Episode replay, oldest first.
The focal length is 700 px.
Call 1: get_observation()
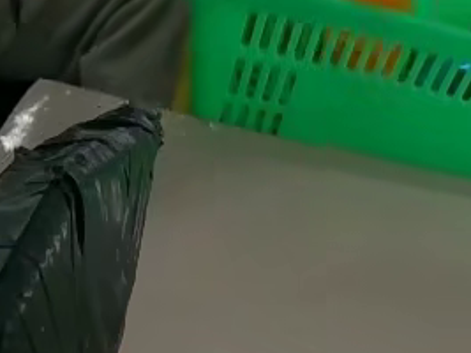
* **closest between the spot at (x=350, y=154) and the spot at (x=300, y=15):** the spot at (x=300, y=15)
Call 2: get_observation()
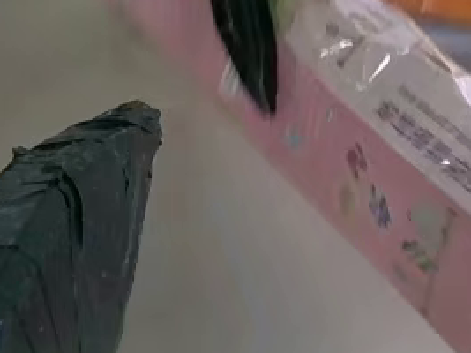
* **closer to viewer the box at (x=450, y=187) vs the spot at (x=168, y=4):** the box at (x=450, y=187)
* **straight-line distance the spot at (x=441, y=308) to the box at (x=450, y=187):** 1.7 inches
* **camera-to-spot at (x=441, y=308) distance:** 8.6 inches
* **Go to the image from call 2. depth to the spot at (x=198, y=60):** 11.9 inches
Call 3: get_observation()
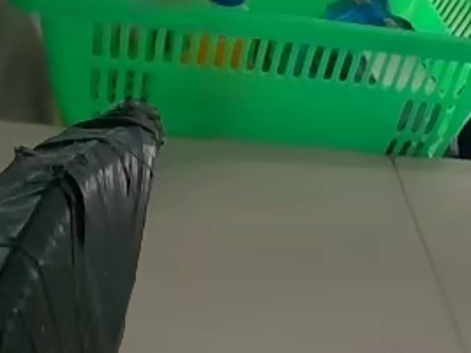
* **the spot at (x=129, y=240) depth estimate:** 3.6 inches
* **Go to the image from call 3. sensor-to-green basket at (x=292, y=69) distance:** 20.7 inches
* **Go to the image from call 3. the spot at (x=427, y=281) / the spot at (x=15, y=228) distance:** 17.5 inches
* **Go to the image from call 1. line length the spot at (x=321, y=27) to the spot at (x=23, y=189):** 15.5 inches
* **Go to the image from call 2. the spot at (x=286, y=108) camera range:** 10.2 inches
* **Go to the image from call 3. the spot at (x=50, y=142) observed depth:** 3.3 inches
